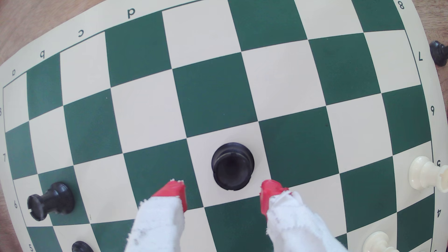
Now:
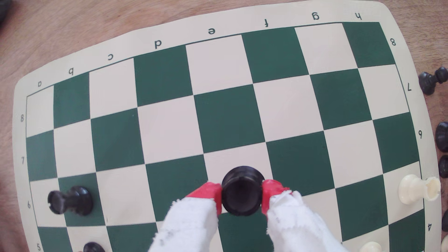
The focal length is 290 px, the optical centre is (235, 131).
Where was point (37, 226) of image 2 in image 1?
[26, 226]
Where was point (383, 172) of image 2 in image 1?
[393, 154]
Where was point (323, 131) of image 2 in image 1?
[325, 107]
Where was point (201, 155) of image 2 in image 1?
[184, 140]
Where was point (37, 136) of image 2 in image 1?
[14, 130]
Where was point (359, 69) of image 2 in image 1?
[365, 34]
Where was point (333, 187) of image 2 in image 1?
[337, 172]
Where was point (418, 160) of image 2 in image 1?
[430, 140]
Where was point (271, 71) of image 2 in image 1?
[262, 36]
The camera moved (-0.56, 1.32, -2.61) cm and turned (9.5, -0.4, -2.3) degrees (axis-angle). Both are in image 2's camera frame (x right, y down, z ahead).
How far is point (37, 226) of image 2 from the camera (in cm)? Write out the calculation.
Same point in image 1: (26, 226)
Lens distortion: too large to triangulate
Depth ≈ 16.1 cm
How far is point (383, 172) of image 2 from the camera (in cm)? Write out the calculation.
Same point in image 1: (393, 154)
Lens distortion: too large to triangulate
Depth ≈ 16.6 cm
